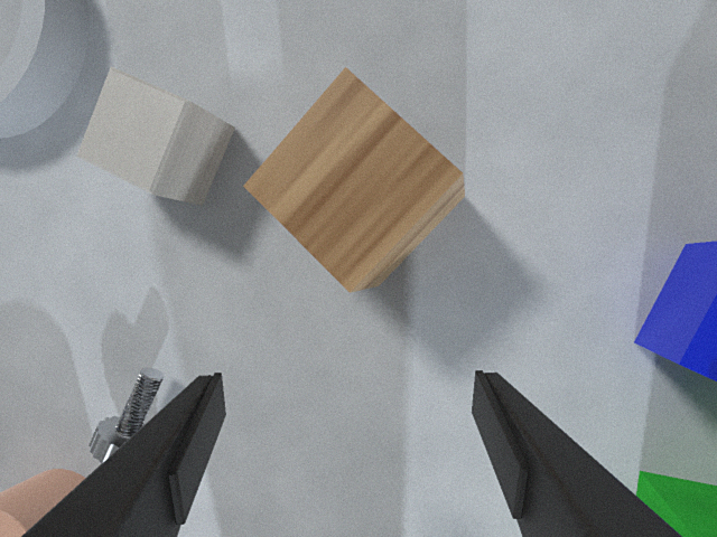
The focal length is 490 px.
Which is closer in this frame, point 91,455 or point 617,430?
point 617,430

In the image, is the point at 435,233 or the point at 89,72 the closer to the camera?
the point at 435,233

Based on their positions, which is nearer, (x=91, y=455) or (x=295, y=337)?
(x=295, y=337)

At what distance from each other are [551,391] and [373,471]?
0.077 metres

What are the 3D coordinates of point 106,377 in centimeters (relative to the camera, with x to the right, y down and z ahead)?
(-11.6, 5.0, 22.5)

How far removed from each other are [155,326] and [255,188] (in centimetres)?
10.1

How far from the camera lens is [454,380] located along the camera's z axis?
19.0cm

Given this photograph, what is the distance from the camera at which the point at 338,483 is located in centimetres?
20.1

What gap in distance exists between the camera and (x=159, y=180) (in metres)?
0.179

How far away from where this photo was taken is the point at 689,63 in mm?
171

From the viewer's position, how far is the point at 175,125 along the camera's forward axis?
0.175m

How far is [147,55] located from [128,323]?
122mm

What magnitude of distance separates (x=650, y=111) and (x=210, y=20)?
0.592ft

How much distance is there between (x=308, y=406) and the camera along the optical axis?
20.3cm

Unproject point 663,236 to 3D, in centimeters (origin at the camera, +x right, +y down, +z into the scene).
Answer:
(10.8, -1.1, 17.3)

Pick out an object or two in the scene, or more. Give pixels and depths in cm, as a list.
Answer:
- block (356, 185): 14.8 cm
- bolt (130, 417): 20.4 cm

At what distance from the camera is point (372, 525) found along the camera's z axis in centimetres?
19.8

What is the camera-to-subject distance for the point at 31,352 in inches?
9.24
